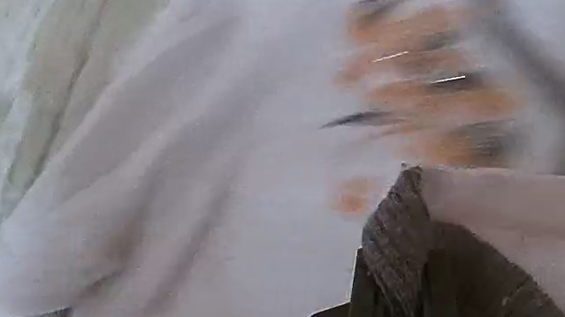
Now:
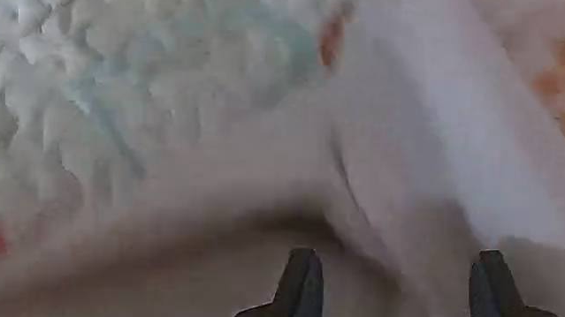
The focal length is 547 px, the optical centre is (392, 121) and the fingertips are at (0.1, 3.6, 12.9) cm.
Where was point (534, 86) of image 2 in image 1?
[336, 84]
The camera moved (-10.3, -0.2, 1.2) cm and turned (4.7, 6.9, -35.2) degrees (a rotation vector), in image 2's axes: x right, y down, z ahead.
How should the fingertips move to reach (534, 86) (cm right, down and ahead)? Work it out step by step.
In image 1: (336, 84)
Lens distortion: small
With the camera's turn undone = (336, 84) rotated by (-4.7, -6.9, 35.2) degrees = (292, 80)
Shift in x = 292 - 534 = -242 px
Pixels from centre = 292 - 392 = -100 px
Depth = (focal length × move right - pixels from centre × move ahead) / shift = (547 × (-10.3) - (-100) × 1.2) / (-242) = (-5634.1 - (-120)) / (-242) = -5514.1 / (-242) = 22.8 cm
Right of the camera ≈ 6.1 cm
Down from the camera ≈ -1.5 cm
From the fingertips = (right, down, depth) - fingertips = (6.1, -1.5, 22.8) - (0.1, 3.6, 12.9) = (6.0, -5.1, 9.9) cm
Between the fingers? no
